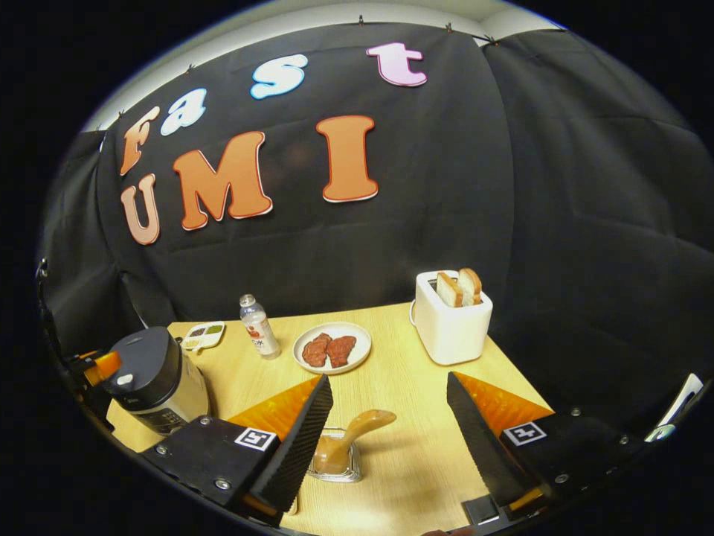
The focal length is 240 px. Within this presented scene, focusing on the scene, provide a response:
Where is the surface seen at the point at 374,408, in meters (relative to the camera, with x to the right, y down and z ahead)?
(0.025, 0.300, 0.374)

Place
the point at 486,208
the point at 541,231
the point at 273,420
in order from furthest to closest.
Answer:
the point at 486,208
the point at 541,231
the point at 273,420

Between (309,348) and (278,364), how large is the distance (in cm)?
9.9

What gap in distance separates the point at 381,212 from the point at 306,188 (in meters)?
0.25

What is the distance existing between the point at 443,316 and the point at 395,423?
243mm

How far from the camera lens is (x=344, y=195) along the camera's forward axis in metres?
0.69

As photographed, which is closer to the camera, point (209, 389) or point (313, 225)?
point (209, 389)

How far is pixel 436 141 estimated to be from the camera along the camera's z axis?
24.33 inches

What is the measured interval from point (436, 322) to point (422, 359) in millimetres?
136

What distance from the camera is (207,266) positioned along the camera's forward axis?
74.8 centimetres

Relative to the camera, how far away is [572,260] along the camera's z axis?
476 millimetres

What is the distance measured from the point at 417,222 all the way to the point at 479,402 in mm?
693

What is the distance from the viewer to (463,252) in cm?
76.6

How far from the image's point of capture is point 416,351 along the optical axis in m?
0.52

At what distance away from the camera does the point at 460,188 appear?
679mm

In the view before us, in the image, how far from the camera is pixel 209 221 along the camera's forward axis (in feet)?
2.24

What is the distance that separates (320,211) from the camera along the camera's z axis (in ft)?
2.31

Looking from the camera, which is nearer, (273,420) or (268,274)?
(273,420)

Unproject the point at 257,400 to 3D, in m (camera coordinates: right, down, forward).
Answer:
(-0.231, 0.327, 0.414)

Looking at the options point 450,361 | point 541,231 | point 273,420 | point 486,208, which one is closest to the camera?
point 273,420

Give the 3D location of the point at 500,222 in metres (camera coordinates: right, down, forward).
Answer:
(0.506, -0.188, 0.720)

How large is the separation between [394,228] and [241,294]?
0.60 meters

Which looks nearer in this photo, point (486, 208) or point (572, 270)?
point (572, 270)
